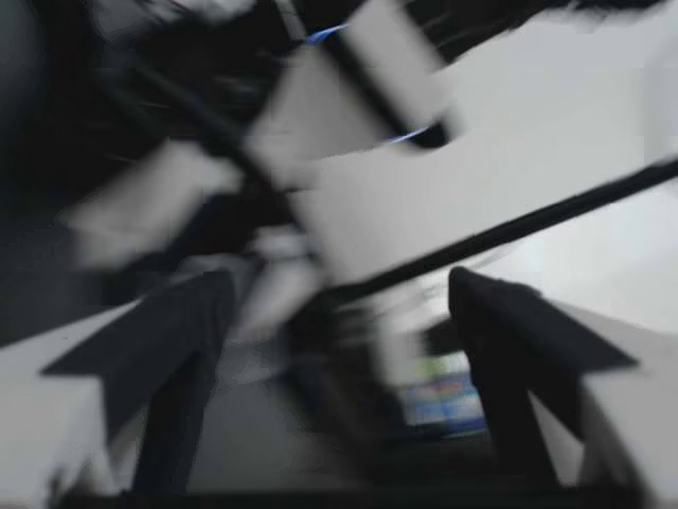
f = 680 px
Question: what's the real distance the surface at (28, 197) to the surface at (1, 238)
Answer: ~4.4 centimeters

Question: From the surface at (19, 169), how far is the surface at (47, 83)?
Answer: ~9.7 centimeters

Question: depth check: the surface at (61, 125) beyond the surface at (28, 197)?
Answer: Yes

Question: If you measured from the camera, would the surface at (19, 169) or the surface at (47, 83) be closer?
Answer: The surface at (19, 169)

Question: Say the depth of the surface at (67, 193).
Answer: ~44.2 centimeters

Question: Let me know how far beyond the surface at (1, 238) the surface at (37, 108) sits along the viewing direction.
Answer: ~8.2 centimeters

